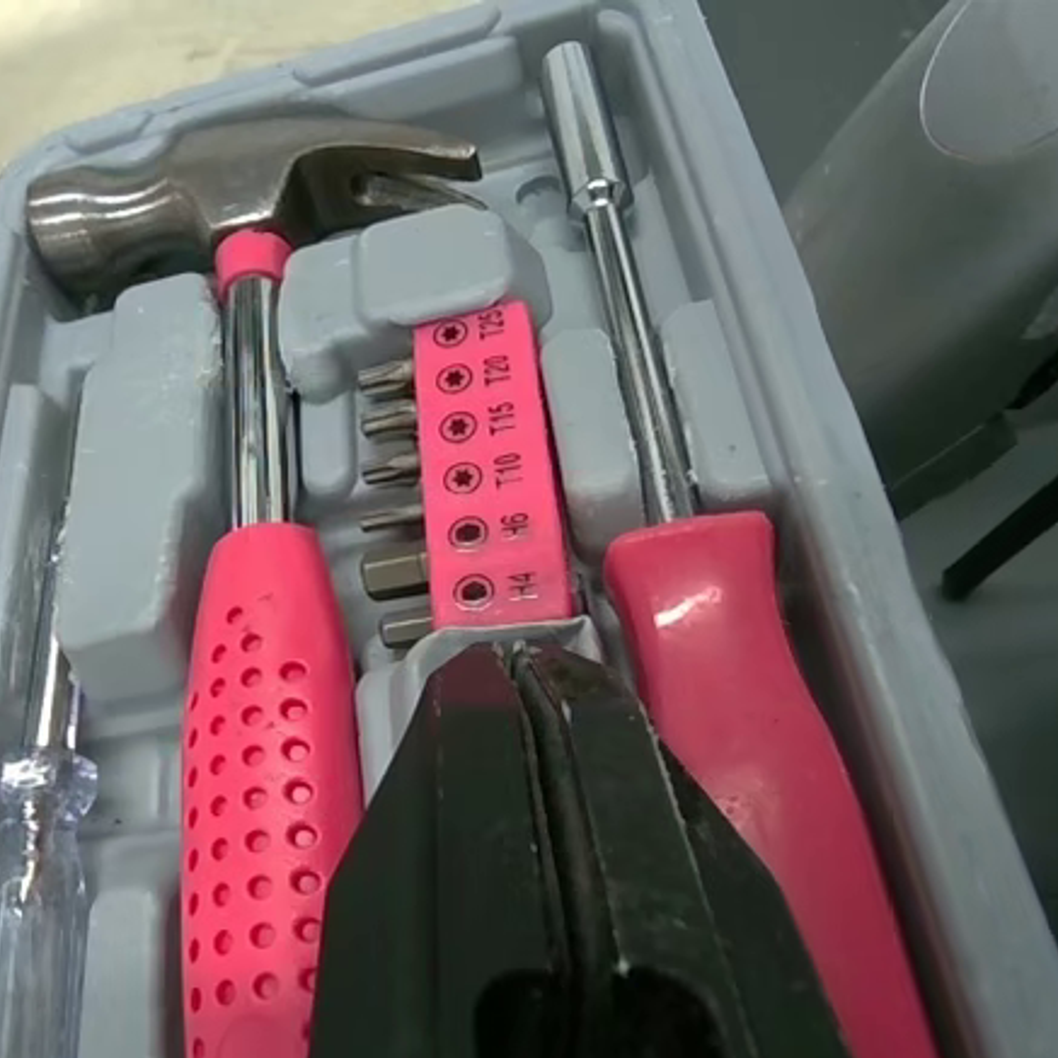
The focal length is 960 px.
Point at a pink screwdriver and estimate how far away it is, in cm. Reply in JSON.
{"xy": [272, 775], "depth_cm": 10.3}
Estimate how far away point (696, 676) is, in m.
0.098
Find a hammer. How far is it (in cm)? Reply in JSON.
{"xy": [240, 192], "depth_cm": 14.4}
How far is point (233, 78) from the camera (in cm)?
15.6
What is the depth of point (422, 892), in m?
0.062
